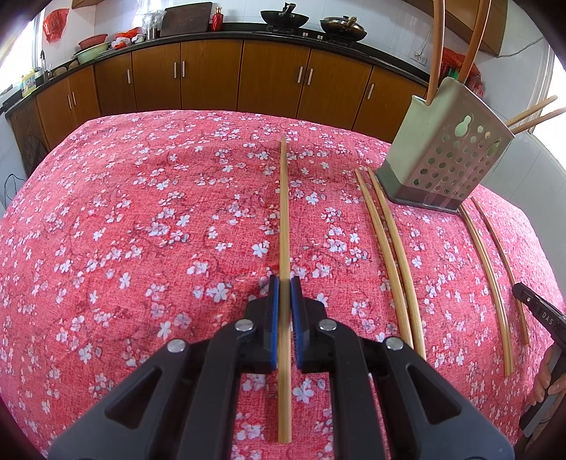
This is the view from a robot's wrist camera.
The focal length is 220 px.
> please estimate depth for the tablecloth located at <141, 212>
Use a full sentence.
The camera is separated from the tablecloth located at <141, 212> by 0.14 m.
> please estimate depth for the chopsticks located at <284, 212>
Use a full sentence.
The camera is separated from the chopsticks located at <284, 212> by 0.16 m.
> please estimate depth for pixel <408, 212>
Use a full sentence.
The camera is separated from pixel <408, 212> by 0.20 m.
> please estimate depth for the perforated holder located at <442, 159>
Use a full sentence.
The camera is separated from the perforated holder located at <442, 159> by 0.16 m.
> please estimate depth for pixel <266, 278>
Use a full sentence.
The camera is separated from pixel <266, 278> by 0.13 m.
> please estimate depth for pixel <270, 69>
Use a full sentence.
The camera is separated from pixel <270, 69> by 1.00 m.
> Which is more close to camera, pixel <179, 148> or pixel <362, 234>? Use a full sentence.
Weighing pixel <179, 148> against pixel <362, 234> for camera distance, the nearer is pixel <362, 234>.
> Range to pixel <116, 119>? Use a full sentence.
The range from the camera to pixel <116, 119> is 0.24 m.
